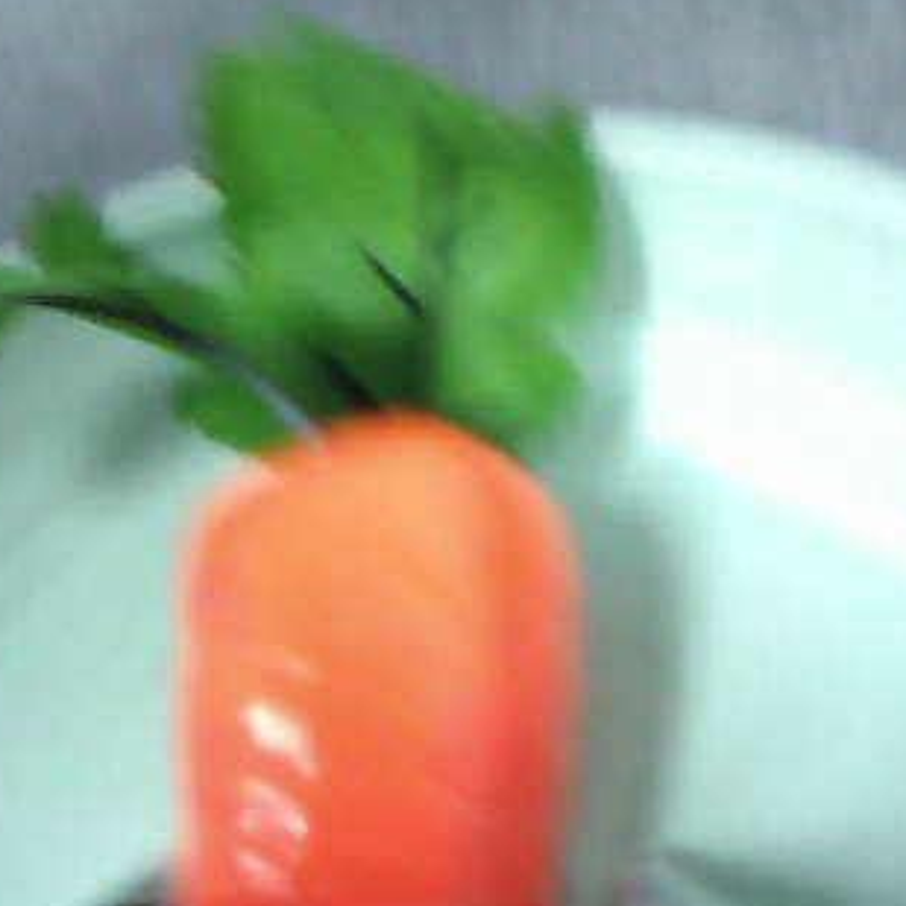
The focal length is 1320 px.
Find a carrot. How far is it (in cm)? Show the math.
Pixel: (382, 608)
Edges: (177, 876), (555, 884)
Size in pixels = sqrt((555 - 177)^2 + (884 - 876)^2) = 378 px
Actual size ≈ 3.4 cm
Depth = focal length * actual size / size in pixels = 1320 * 3.4 / 378 = 11.9 cm
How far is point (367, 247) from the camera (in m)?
0.13
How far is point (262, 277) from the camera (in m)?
0.13
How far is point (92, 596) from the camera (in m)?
0.17
